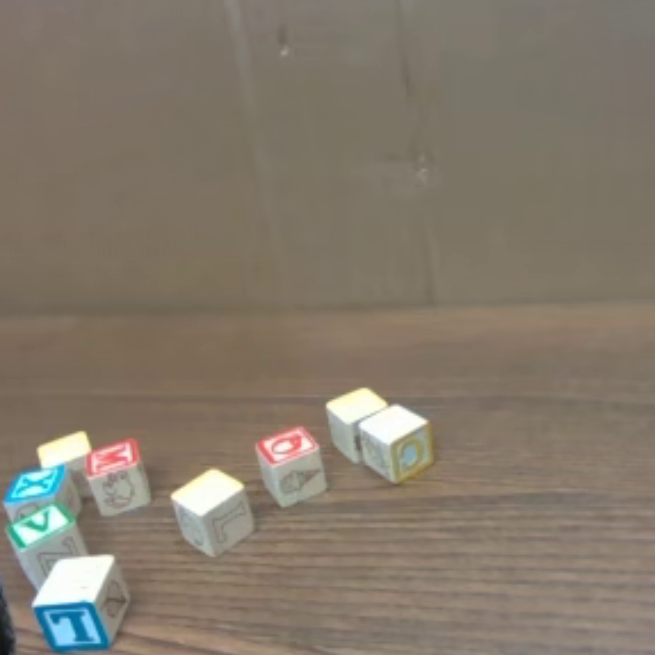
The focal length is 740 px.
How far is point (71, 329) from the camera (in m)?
0.74
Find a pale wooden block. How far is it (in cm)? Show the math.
Pixel: (211, 500)
Opposite edges: (194, 479), (234, 543)
Size in the image = √((234 - 194)² + (543 - 479)²) = 75 px
Actual size ≈ 4.1 cm
Depth = focal length · actual size / size in the image = 740 · 4.1 / 75 = 40.5 cm
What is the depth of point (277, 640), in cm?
33.8
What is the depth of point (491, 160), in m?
0.59
